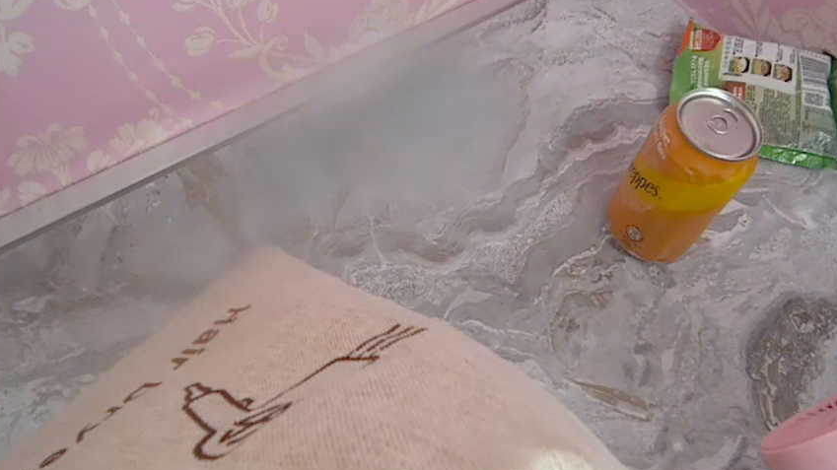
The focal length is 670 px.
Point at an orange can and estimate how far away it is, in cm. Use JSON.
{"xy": [693, 163], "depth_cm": 40.3}
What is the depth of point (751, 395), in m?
0.448
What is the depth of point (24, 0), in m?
0.372
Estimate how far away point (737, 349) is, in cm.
46.5
